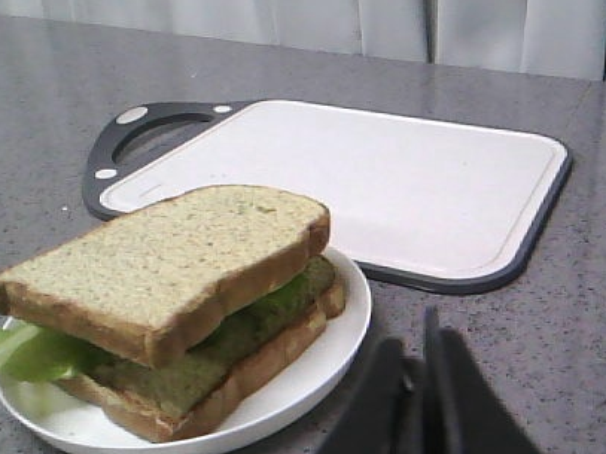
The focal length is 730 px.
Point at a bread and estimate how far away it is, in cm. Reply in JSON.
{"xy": [151, 282], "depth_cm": 32.0}
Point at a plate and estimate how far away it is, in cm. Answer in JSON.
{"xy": [69, 423], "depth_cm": 33.3}
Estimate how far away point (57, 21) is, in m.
1.01
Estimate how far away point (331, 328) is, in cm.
39.1
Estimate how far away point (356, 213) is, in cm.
50.2
